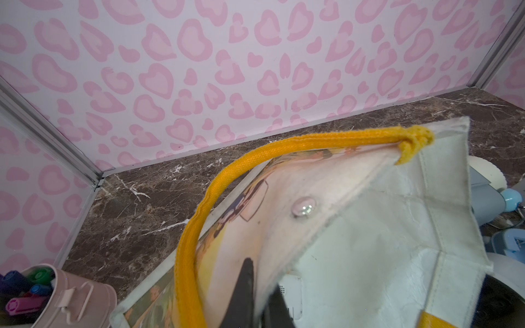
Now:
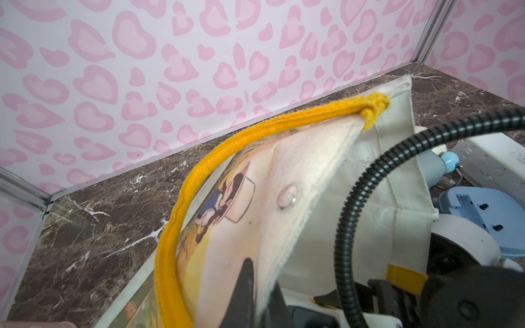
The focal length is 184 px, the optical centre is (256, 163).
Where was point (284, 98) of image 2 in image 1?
[322, 110]
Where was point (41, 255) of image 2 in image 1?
[91, 223]
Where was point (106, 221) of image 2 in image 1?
[146, 202]
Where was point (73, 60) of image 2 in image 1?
[143, 58]
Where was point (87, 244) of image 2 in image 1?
[130, 220]
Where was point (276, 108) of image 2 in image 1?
[312, 119]
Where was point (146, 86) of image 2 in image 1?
[197, 86]
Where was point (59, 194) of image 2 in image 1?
[109, 172]
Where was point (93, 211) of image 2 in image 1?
[136, 192]
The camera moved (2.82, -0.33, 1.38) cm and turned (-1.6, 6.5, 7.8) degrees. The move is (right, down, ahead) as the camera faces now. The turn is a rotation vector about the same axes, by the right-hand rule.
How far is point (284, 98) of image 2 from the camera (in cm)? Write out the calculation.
In image 1: (322, 110)
Lens distortion: small
Without the rotation = (322, 110) rotated by (1.6, -6.5, -7.8) degrees = (292, 99)
Disparity in x = 292 - 284 = 8 px, too small to triangulate
Depth by eye ≈ 55.6 cm
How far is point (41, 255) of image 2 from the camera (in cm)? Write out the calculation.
In image 1: (91, 223)
Lens distortion: small
Without the rotation = (91, 223) rotated by (1.6, -6.5, -7.8) degrees = (62, 250)
Disparity in x = 62 - 41 = 21 px
Pixels from centre = 62 - 256 = -194 px
Depth = (focal length × move right - pixels from centre × move ahead) / disparity = (184 × 2.82 - (-194) × 1.38) / 21 = (518.88 - (-267.72)) / 21 = 786.6 / 21 = 37.5 cm
